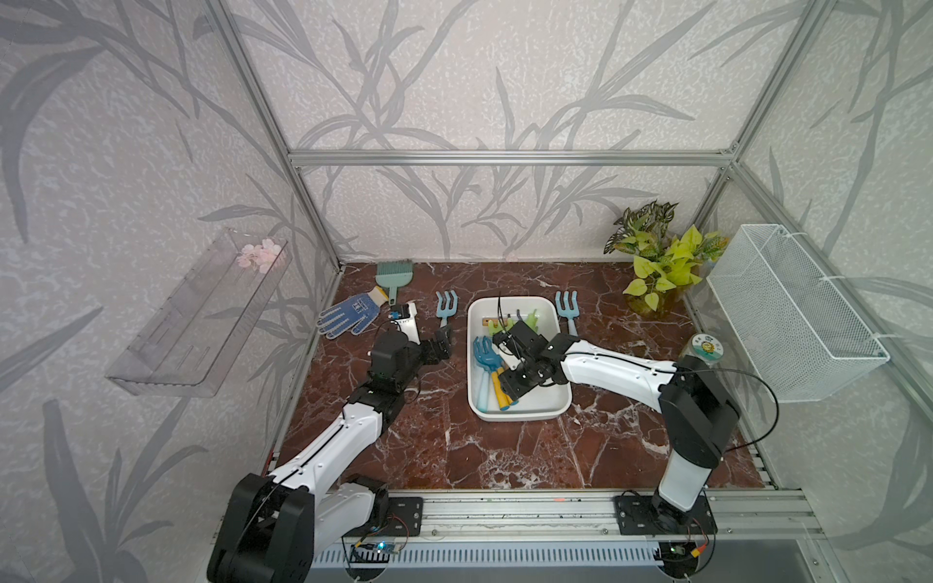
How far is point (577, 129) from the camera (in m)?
0.93
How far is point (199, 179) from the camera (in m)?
0.70
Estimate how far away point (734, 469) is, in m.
0.82
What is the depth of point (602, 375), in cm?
56.5
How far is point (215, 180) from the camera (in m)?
0.74
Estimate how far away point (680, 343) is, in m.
1.03
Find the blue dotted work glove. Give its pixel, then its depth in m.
(361, 309), 1.099 m
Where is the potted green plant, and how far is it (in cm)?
(664, 263), 91.1 cm
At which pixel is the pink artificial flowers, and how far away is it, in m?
(260, 256), 0.783 m
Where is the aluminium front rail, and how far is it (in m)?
(477, 515), 0.764 m
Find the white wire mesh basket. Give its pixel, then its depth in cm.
(793, 351), 94.5 cm
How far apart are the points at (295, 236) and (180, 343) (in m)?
0.46
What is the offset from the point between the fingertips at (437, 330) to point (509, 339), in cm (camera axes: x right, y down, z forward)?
16.3, 0.4, -13.3
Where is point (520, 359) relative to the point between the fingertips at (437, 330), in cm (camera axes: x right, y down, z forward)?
18.6, 4.6, -13.0
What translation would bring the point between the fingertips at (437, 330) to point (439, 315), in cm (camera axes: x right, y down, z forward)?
-2.9, -2.0, 23.2
